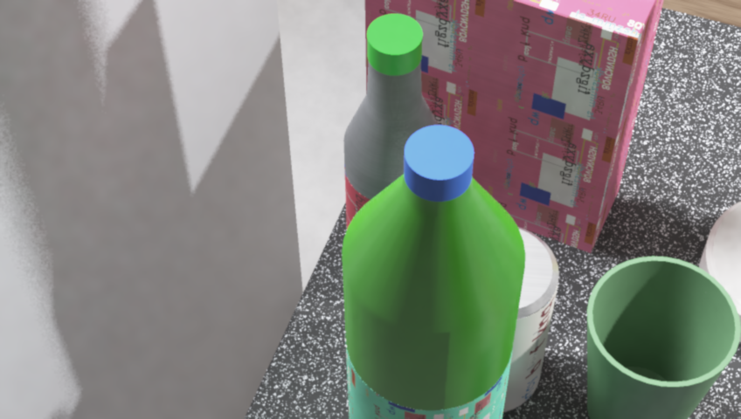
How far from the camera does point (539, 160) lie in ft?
2.873

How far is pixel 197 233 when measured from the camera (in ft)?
3.976

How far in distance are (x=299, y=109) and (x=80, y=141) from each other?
0.916m

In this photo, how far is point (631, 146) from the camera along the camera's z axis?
984 millimetres

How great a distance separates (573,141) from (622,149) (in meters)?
0.054

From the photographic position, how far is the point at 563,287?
91.4 cm

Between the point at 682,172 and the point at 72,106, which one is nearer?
the point at 72,106

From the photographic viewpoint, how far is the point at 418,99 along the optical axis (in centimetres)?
76.9

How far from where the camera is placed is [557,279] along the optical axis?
777 mm

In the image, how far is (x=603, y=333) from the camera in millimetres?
829

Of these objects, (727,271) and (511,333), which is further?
(727,271)

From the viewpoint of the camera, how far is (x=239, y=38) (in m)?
1.173

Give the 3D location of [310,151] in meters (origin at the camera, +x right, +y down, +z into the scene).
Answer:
(-0.079, -0.077, 1.790)

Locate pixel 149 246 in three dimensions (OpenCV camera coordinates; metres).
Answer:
(-0.180, 0.030, 1.107)

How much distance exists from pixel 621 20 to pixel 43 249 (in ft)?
1.361

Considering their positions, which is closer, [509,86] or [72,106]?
[509,86]

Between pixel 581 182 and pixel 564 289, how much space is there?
3.18 inches
